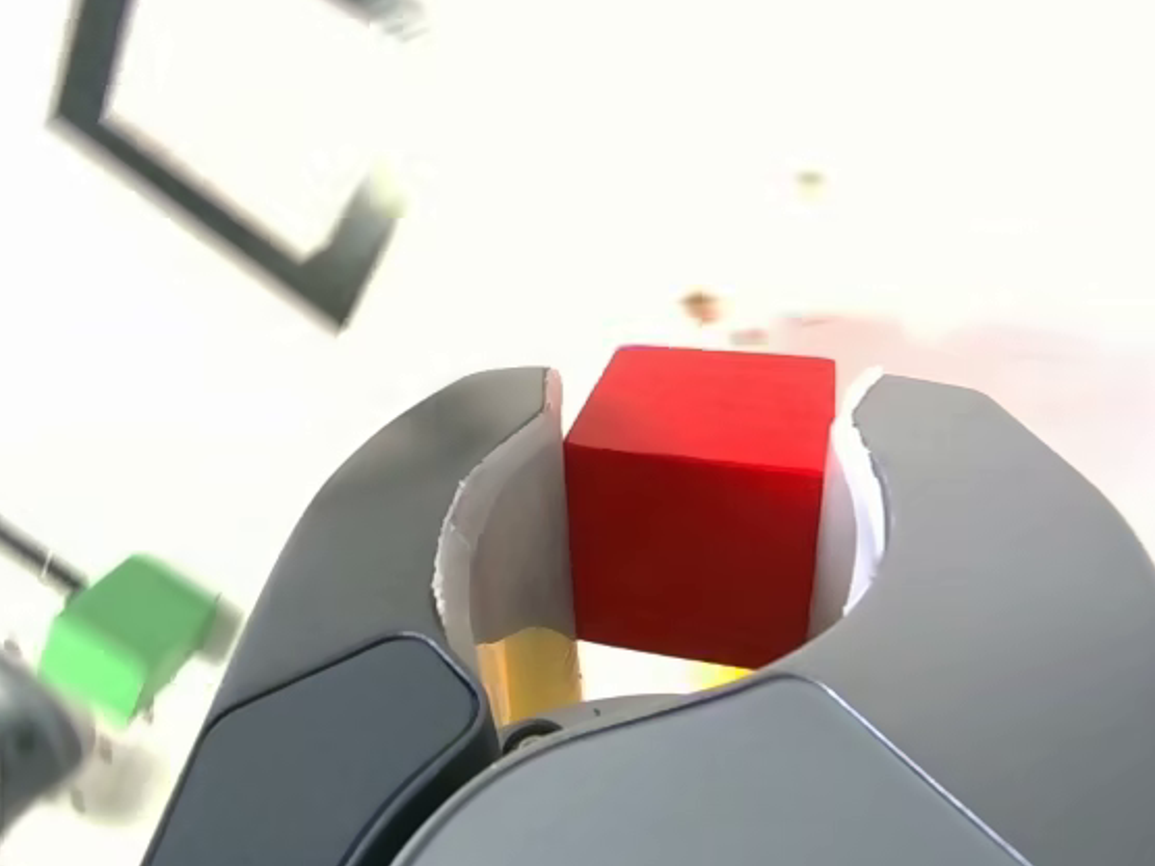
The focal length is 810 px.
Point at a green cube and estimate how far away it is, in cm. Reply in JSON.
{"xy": [123, 636], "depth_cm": 28.6}
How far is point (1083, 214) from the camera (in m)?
0.176
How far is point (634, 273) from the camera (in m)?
0.210
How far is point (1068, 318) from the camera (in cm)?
18.7
